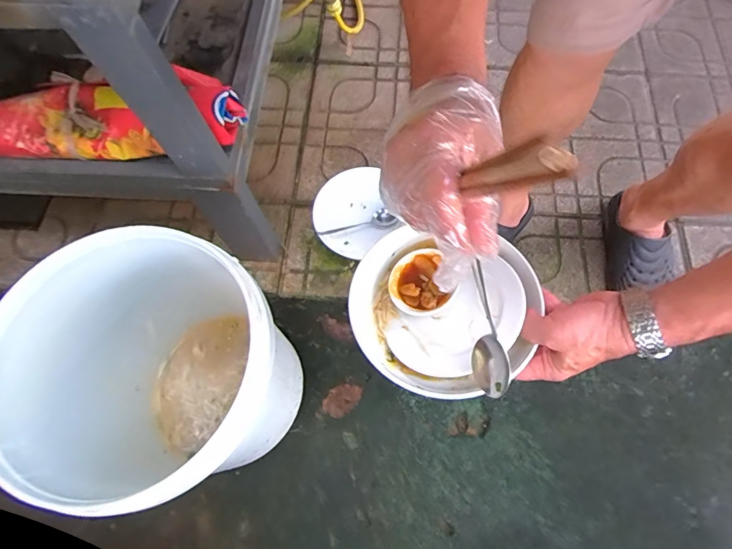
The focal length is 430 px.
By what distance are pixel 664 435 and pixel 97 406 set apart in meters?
0.911

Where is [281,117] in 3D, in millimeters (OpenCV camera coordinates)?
(-188, -356, 991)

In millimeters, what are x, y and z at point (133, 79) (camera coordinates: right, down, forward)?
(-232, -196, 451)

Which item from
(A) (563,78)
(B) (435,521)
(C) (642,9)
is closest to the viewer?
(C) (642,9)

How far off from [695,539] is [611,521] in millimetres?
133

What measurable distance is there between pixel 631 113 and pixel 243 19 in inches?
32.90

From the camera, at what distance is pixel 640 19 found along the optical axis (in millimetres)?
419

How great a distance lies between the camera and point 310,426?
2.483 feet

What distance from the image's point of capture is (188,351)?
0.790 meters

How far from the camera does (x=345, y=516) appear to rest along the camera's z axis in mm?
702

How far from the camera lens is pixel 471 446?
72.7 cm

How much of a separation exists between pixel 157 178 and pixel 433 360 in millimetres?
468

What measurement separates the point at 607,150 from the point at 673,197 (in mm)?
346

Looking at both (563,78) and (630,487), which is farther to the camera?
(630,487)

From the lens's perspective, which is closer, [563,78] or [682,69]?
[563,78]

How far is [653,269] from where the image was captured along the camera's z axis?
0.738 m

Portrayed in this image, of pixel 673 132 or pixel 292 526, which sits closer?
pixel 292 526

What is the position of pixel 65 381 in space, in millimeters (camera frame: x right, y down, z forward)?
(-383, 137, 581)

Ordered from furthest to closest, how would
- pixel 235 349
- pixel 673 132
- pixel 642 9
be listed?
pixel 673 132
pixel 235 349
pixel 642 9

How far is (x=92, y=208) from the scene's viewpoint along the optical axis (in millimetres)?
886

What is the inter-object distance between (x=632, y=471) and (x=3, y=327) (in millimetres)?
911

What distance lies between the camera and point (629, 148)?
90.5 cm

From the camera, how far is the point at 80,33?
0.406m
